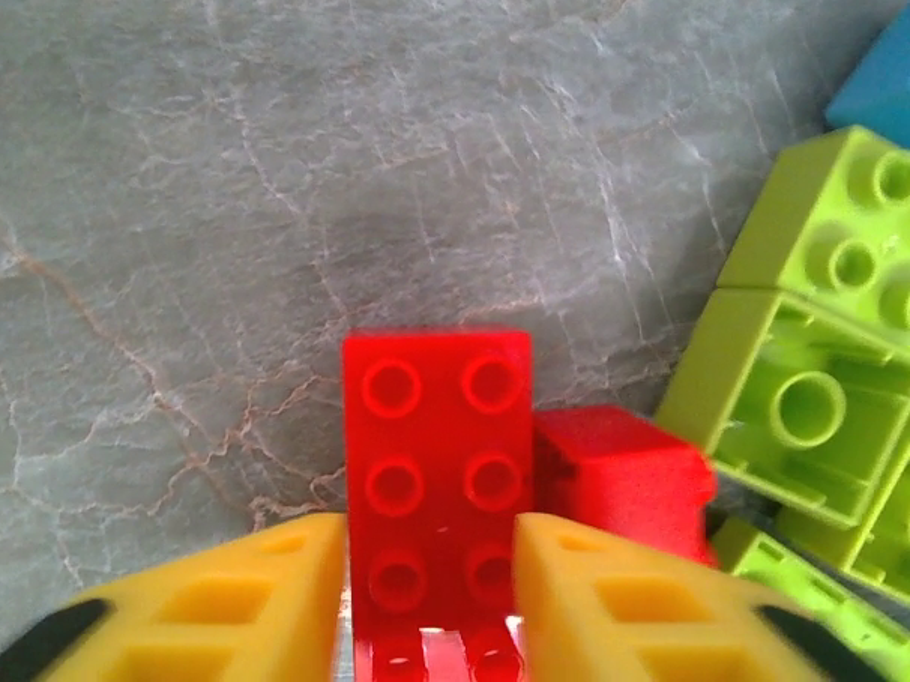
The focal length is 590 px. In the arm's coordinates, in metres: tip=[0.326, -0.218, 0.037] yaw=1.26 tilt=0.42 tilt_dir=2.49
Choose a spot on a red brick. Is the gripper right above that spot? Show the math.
Red brick: pixel (437, 443)
Going straight down, the gripper lands at: (427, 536)
Gap right in the picture: about 0.002 m
Gap up in the picture: about 0.015 m
Picture right, in the arm's axes = (cos(yaw), sin(yaw)) = (cos(1.26), sin(1.26)) = (0.306, 0.952)
Picture up, in the arm's axes = (-sin(yaw), cos(yaw)) = (-0.952, 0.306)
Move = gap right * picture right + gap up * picture up = 0.002 * (0.306, 0.952) + 0.015 * (-0.952, 0.306) = (-0.014, 0.006) m
New position = tip + move = (0.326, -0.218) + (-0.014, 0.006) = (0.312, -0.212) m
Distance to move = sqrt((-0.014)^2 + 0.006^2) = 0.015 m
Lined up (within 0.02 m)? 0.015 < 0.02, so yes
